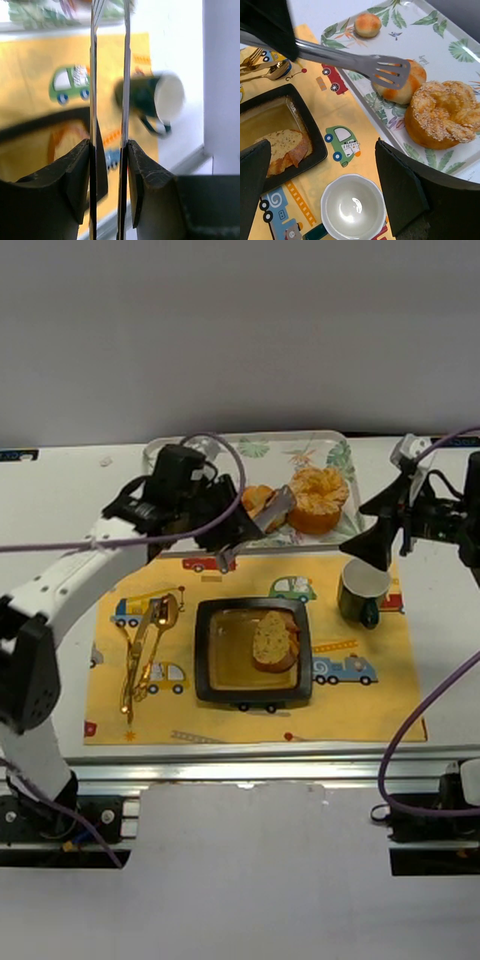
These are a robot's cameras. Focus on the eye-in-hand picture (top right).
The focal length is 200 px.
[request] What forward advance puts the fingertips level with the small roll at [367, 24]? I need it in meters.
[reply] 0.405 meters along the approach axis.
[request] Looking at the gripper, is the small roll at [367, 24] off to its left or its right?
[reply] Right, I think.
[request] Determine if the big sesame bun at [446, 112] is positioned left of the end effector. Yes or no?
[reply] No
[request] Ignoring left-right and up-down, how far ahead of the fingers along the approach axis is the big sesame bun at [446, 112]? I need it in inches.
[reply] Estimated 6.2 inches.
